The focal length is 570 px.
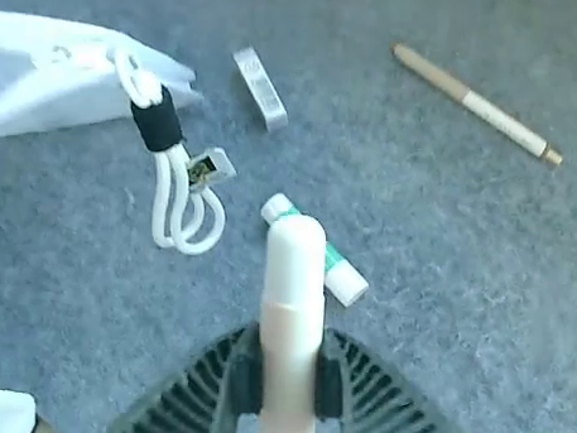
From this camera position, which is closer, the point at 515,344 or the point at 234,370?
the point at 234,370

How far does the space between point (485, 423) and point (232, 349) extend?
0.249 meters

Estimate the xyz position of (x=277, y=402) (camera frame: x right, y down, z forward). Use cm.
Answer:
(-0.2, 4.1, 12.5)

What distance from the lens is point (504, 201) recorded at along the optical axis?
0.365 metres

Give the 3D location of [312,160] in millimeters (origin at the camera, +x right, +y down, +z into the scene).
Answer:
(16, -37, 384)

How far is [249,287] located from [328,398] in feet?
0.781

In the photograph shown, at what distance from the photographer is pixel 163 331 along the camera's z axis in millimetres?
348

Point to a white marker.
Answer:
(294,264)

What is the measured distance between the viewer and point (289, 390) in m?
0.124

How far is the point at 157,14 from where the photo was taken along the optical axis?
17.32 inches

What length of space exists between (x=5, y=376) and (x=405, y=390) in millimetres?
304

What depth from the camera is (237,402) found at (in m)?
0.114

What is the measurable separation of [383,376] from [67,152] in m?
0.342

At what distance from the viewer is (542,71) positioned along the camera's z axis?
1.315 feet

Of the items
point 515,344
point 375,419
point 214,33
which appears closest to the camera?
point 375,419

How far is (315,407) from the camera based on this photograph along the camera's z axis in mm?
126

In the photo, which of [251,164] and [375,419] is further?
[251,164]

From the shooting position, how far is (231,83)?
0.413 metres
